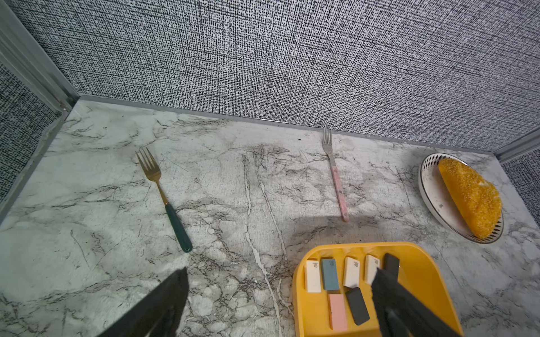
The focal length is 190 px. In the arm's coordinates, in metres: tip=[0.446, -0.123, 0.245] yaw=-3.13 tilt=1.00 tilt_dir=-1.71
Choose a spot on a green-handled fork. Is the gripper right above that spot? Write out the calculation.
Green-handled fork: at (150, 167)
Spot straight below the gripper: (242, 283)
Gap right in the image ≈ -0.177 m
Gap up in the image ≈ 0.171 m
Image right, in the arm's axes = (cos(yaw), sin(yaw)) = (cos(-3.13), sin(-3.13)) = (-1.000, -0.012)
Image up, in the arm's axes = (-sin(yaw), cos(yaw)) = (0.012, -1.000)
Move = gap right × image right + gap up × image up = -0.177 × (-1.000, -0.012) + 0.171 × (0.012, -1.000) = (0.179, -0.169) m
Target = tip + move = (0.446, -0.123) + (0.179, -0.169) = (0.625, -0.292) m
Length of the move = √(0.179² + (-0.169)²) = 0.246 m
Lined up (within 0.02 m)? 0.246 ≥ 0.02, so no
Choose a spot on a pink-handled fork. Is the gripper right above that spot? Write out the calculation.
Pink-handled fork: at (327, 135)
Spot straight below the gripper: (242, 283)
Gap right in the image ≈ 0.179 m
Gap up in the image ≈ 0.296 m
Image right, in the arm's axes = (cos(yaw), sin(yaw)) = (cos(-3.13), sin(-3.13)) = (-1.000, -0.012)
Image up, in the arm's axes = (-sin(yaw), cos(yaw)) = (0.012, -1.000)
Move = gap right × image right + gap up × image up = 0.179 × (-1.000, -0.012) + 0.296 × (0.012, -1.000) = (-0.175, -0.298) m
Target = tip + move = (0.446, -0.123) + (-0.175, -0.298) = (0.271, -0.421) m
Length of the move = √((-0.175)² + (-0.298)²) = 0.346 m
Lined up (within 0.02 m)? 0.346 ≥ 0.02, so no
